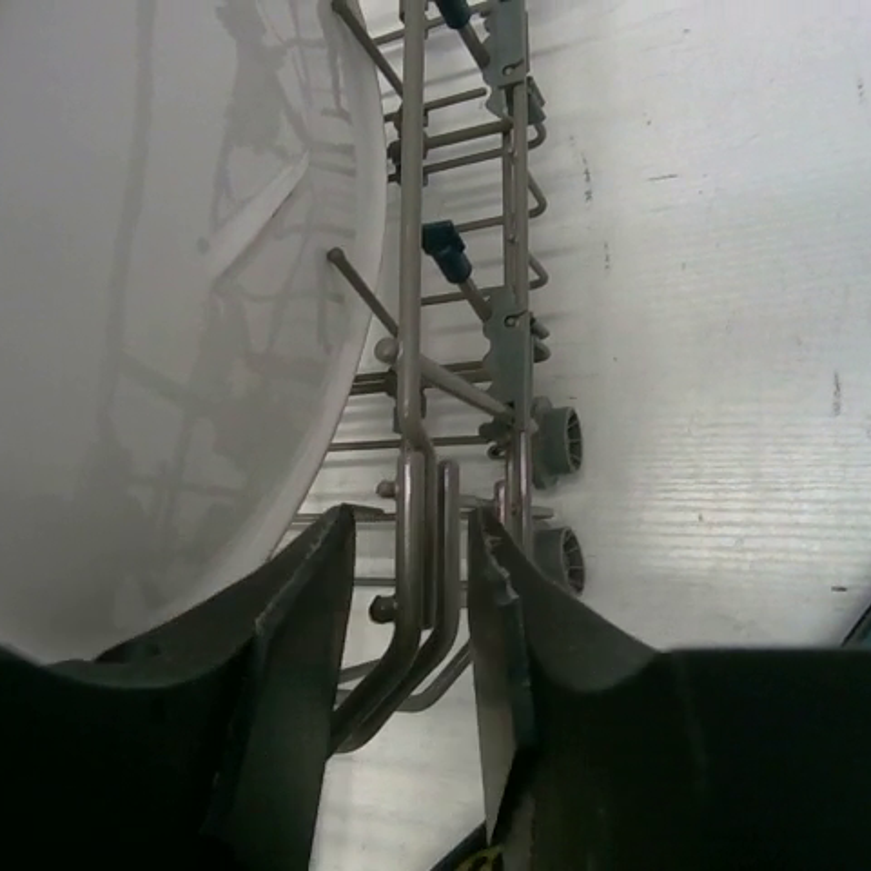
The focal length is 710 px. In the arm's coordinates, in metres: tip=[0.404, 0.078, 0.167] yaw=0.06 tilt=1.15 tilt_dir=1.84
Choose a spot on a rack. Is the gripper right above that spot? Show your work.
Rack: at (425, 521)
Where the gripper would land: (448, 533)
Offset right in the picture ≈ -0.005 m
Offset up in the picture ≈ 0.003 m
Picture right, in the arm's axes = (cos(yaw), sin(yaw)) = (cos(0.06), sin(0.06)) = (0.998, 0.060)
Picture up, in the arm's axes = (-sin(yaw), cos(yaw)) = (-0.060, 0.998)
Move = offset right × picture right + offset up × picture up = -0.005 × (0.998, 0.060) + 0.003 × (-0.060, 0.998) = (-0.005, 0.003) m
New position = tip + move = (0.404, 0.078) + (-0.005, 0.003) = (0.399, 0.081) m
Length of the move = √((-0.005)² + 0.003²) = 0.006 m
Lined up (within 0.02 m)? 0.006 < 0.02, so yes
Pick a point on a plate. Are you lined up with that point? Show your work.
Plate: at (109, 325)
Where the gripper would land: (448, 533)
Offset right in the picture ≈ -0.051 m
Offset up in the picture ≈ 0.039 m
Picture right, in the arm's axes = (cos(yaw), sin(yaw)) = (cos(0.06), sin(0.06)) = (0.998, 0.060)
Picture up, in the arm's axes = (-sin(yaw), cos(yaw)) = (-0.060, 0.998)
Move = offset right × picture right + offset up × picture up = -0.051 × (0.998, 0.060) + 0.039 × (-0.060, 0.998) = (-0.053, 0.036) m
New position = tip + move = (0.404, 0.078) + (-0.053, 0.036) = (0.351, 0.114) m
Length of the move = √((-0.053)² + 0.036²) = 0.064 m
Lined up (within 0.02 m)? 0.064 ≥ 0.02, so no
